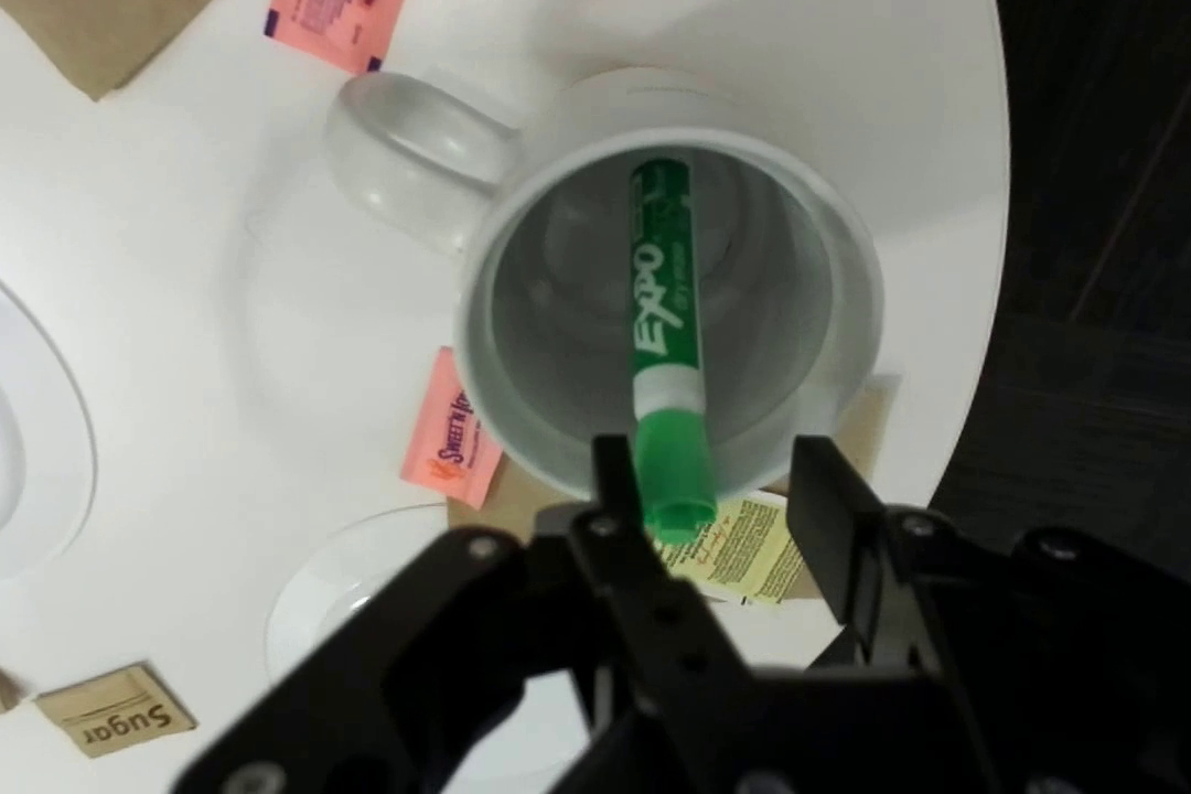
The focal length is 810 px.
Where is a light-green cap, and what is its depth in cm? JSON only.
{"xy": [671, 433], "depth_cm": 17.8}
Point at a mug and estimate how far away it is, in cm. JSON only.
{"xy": [508, 194], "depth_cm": 15.4}
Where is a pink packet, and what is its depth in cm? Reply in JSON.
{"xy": [454, 453], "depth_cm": 31.1}
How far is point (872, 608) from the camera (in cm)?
13.0
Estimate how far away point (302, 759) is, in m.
0.081
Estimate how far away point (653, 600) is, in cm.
10.0
